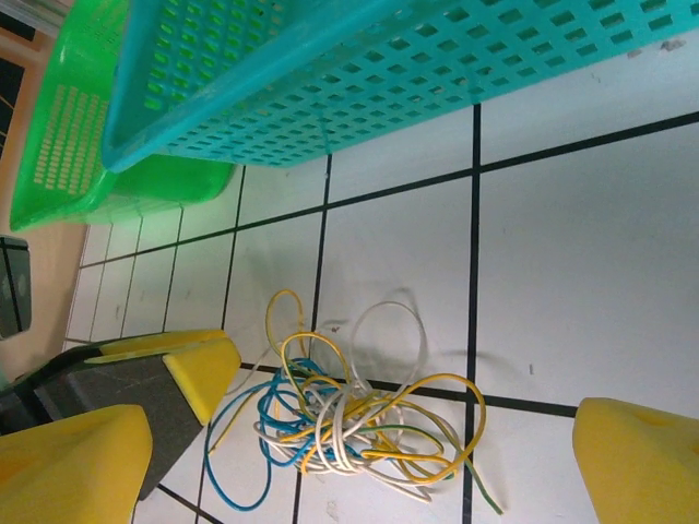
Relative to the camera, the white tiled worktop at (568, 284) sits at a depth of 160 mm.
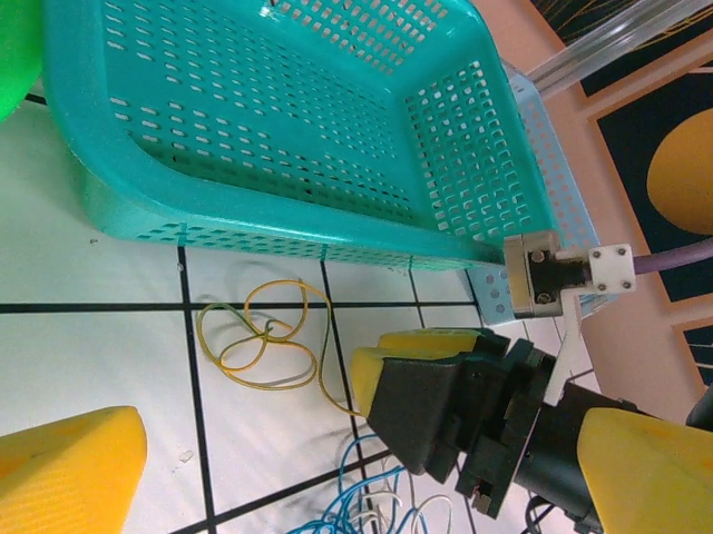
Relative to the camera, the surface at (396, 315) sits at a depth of 341 mm.
